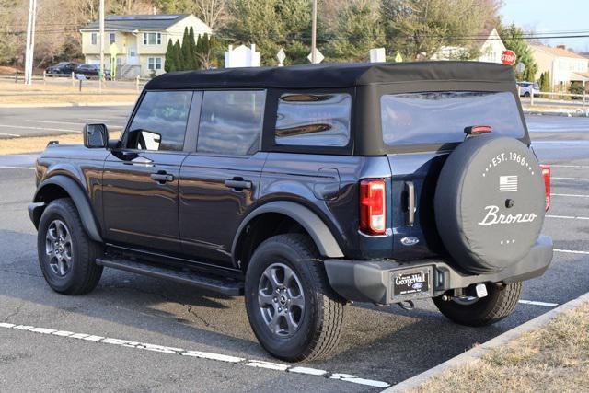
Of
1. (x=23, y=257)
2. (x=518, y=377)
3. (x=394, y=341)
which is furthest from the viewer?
(x=23, y=257)

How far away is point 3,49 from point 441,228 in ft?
262

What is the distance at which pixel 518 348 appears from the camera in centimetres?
555

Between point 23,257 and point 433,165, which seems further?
point 23,257

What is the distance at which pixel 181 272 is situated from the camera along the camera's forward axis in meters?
6.91

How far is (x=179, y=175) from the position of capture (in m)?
6.71

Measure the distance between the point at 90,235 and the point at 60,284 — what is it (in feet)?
2.01

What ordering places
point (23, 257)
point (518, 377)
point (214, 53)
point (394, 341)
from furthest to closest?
point (214, 53) → point (23, 257) → point (394, 341) → point (518, 377)

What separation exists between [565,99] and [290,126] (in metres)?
74.1

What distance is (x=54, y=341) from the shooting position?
6.43m

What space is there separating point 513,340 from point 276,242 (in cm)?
163

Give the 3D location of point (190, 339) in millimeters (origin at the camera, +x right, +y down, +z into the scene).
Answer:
(-750, 1024, 6512)

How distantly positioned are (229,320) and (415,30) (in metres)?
62.2

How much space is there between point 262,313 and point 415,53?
6383cm

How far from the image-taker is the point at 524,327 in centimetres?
611

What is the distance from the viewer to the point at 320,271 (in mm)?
5688

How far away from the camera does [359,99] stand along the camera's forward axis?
5668 mm

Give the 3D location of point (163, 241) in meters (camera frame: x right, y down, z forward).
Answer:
(-1.00, 0.34, 6.94)

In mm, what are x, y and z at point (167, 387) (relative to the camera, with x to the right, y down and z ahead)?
(-754, 1141, 5406)

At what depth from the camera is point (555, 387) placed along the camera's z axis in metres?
4.85

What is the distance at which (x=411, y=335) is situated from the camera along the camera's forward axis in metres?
6.61

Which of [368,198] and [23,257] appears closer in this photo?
[368,198]
